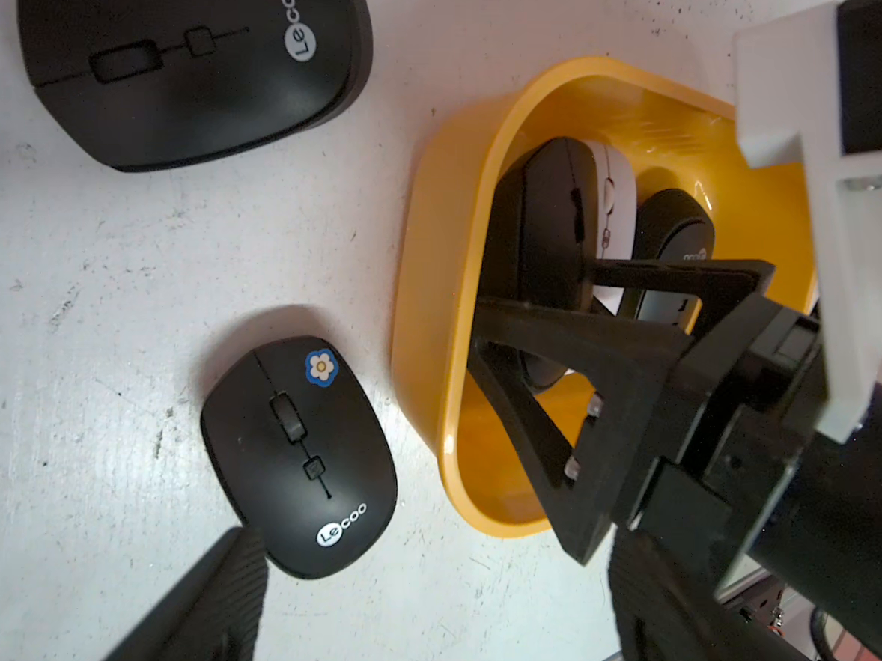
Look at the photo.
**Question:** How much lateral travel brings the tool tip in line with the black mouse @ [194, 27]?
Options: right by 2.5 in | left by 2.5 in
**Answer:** left by 2.5 in

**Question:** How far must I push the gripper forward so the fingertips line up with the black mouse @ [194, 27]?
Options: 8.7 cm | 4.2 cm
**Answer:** 8.7 cm

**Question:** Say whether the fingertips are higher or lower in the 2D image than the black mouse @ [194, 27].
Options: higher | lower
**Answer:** lower

